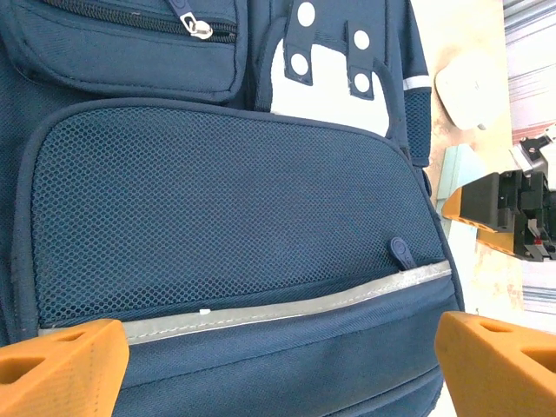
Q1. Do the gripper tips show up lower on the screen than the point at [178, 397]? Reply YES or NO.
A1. NO

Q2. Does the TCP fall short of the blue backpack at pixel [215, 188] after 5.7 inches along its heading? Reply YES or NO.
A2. NO

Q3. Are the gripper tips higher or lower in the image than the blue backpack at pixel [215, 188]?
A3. lower

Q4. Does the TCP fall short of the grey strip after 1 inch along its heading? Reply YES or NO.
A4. NO

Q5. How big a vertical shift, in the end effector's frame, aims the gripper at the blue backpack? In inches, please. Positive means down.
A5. -0.6

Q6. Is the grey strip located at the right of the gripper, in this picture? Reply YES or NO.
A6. NO

